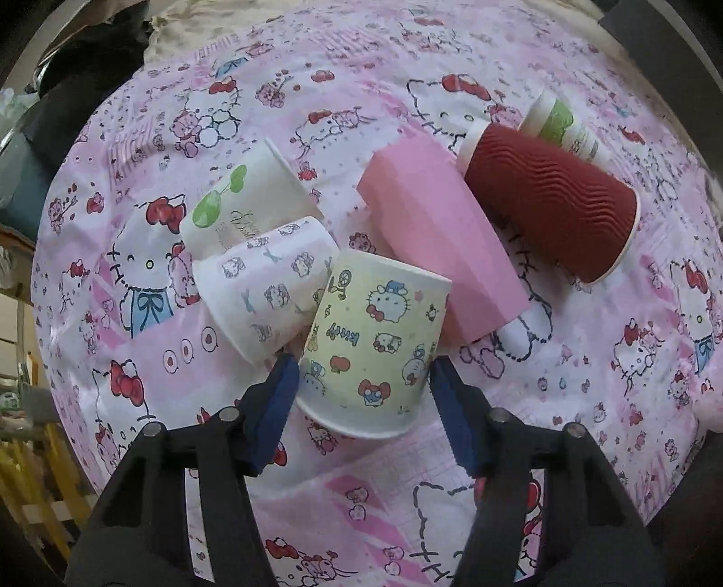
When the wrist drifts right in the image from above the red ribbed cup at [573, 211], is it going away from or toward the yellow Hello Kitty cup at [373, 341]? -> away from
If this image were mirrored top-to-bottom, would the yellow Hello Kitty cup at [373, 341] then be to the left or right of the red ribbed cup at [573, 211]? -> left
